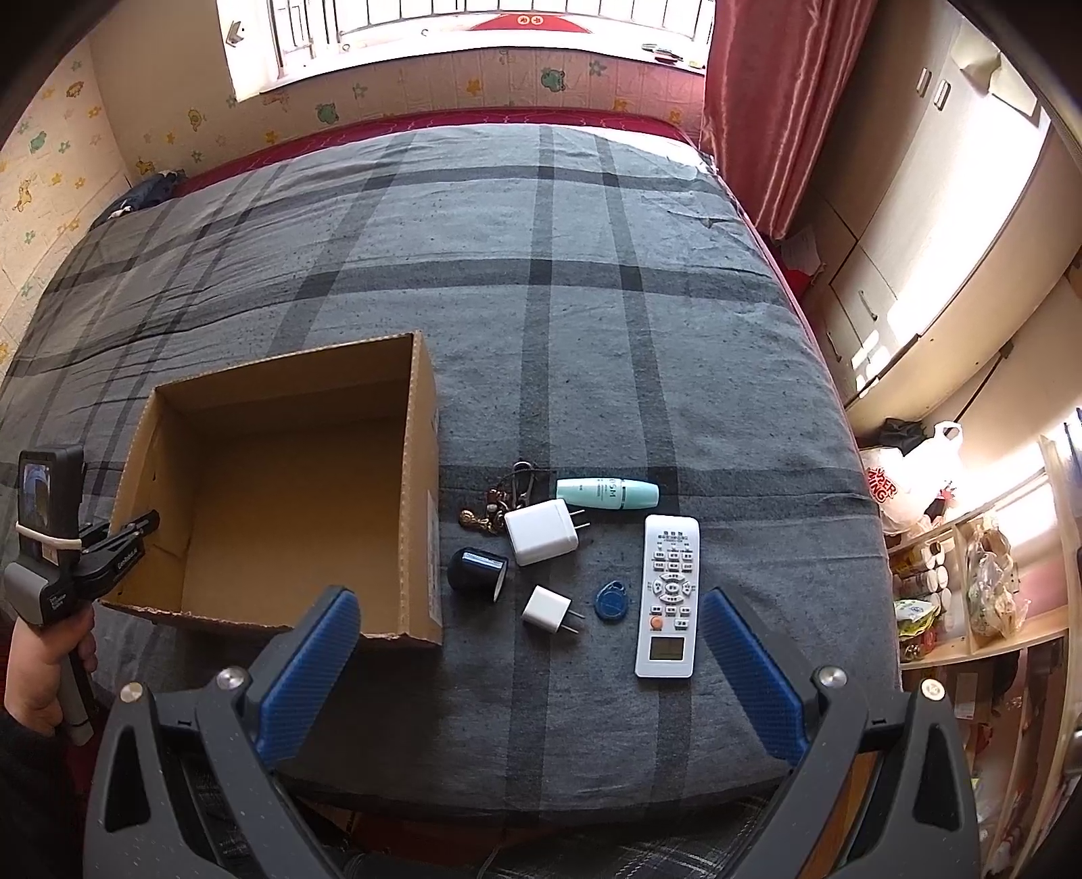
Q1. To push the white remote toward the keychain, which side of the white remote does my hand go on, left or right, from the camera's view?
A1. right

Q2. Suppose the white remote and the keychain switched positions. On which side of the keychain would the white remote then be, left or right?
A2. left

